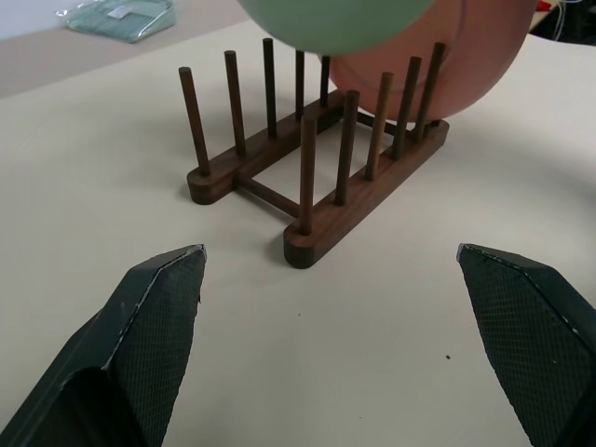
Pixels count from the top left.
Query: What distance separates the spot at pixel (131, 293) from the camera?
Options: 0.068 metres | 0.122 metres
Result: 0.068 metres
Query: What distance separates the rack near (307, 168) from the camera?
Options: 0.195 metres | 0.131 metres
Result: 0.195 metres
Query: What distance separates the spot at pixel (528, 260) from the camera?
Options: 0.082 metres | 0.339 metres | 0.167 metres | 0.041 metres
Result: 0.082 metres
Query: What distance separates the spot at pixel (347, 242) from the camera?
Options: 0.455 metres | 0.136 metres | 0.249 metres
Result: 0.249 metres
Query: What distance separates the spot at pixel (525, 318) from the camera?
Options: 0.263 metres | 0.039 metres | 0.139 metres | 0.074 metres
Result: 0.074 metres
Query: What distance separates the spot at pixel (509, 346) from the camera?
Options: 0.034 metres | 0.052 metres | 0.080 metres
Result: 0.080 metres
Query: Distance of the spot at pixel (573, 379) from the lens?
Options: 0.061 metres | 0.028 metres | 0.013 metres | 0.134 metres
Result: 0.061 metres
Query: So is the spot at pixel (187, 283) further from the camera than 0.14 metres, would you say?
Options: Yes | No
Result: No
